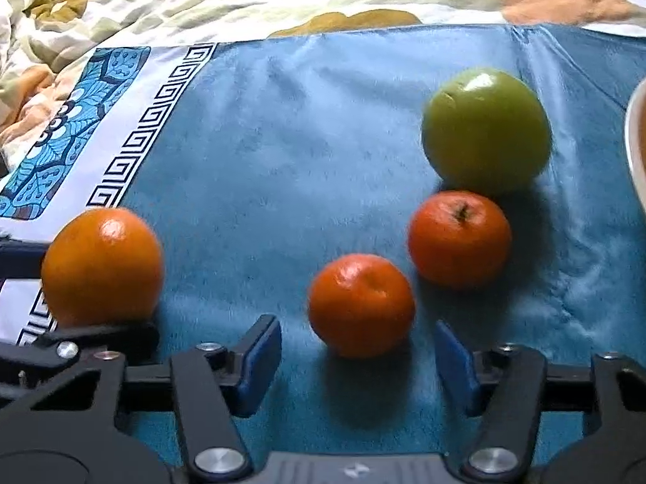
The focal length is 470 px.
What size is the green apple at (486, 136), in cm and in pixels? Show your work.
Physical size ≈ 5.5 cm
Edge pixels: (467, 69), (503, 194)
Apparent size = √((503 − 467)² + (194 − 69)²) = 130 px
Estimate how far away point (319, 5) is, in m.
0.786
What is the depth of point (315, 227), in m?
0.213
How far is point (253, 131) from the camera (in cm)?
26.6
